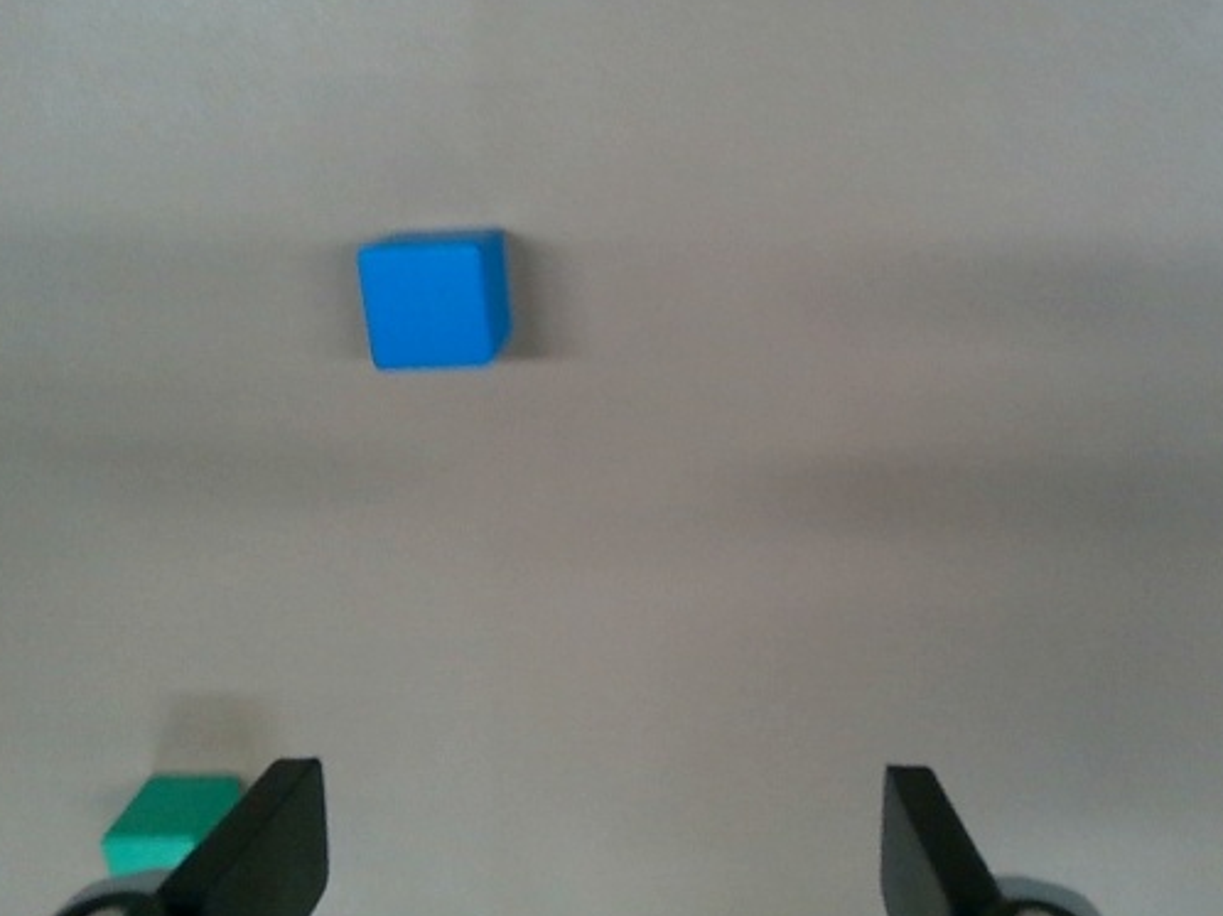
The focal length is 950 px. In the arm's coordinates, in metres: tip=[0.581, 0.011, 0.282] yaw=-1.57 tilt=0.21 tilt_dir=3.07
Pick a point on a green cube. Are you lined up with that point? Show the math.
Green cube: at (178, 826)
Going straight down, the gripper lands at: (656, 372)
Gap right in the image ≈ -0.250 m
Gap up in the image ≈ -0.233 m
Image right, in the arm's axes = (cos(yaw), sin(yaw)) = (cos(-1.57), sin(-1.57)) = (0.001, -1.000)
Image up, in the arm's axes = (-sin(yaw), cos(yaw)) = (1.000, 0.001)
Move = gap right · image right + gap up · image up = -0.250 · (0.001, -1.000) + (-0.233) · (1.000, 0.001) = (-0.233, 0.250) m
New position = tip + move = (0.581, 0.011) + (-0.233, 0.250) = (0.348, 0.261) m
Length of the move = √((-0.233)² + 0.250²) = 0.342 m
Lined up (within 0.02 m)? 0.342 ≥ 0.02, so no
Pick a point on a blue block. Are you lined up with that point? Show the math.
Blue block: at (433, 300)
Going straight down, the gripper lands at: (656, 372)
Gap right in the image ≈ -0.085 m
Gap up in the image ≈ 0.043 m
Image right, in the arm's axes = (cos(yaw), sin(yaw)) = (cos(-1.57), sin(-1.57)) = (0.001, -1.000)
Image up, in the arm's axes = (-sin(yaw), cos(yaw)) = (1.000, 0.001)
Move = gap right · image right + gap up · image up = -0.085 · (0.001, -1.000) + 0.043 · (1.000, 0.001) = (0.043, 0.085) m
New position = tip + move = (0.581, 0.011) + (0.043, 0.085) = (0.624, 0.096) m
Length of the move = √(0.043² + 0.085²) = 0.095 m
Lined up (within 0.02 m)? 0.095 ≥ 0.02, so no
